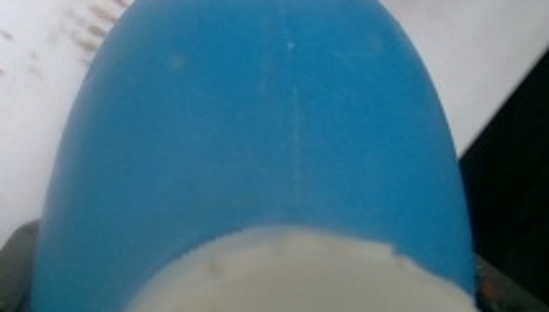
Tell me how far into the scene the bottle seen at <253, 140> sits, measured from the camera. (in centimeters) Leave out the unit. 7.7
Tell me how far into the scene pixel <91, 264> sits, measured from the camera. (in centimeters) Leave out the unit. 7.5
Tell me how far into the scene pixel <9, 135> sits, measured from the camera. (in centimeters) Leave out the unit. 35.7
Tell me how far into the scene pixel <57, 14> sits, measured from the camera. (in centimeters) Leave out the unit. 35.8
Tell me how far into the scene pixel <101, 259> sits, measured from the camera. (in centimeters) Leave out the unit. 7.5
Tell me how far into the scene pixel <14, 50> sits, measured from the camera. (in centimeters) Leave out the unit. 35.5
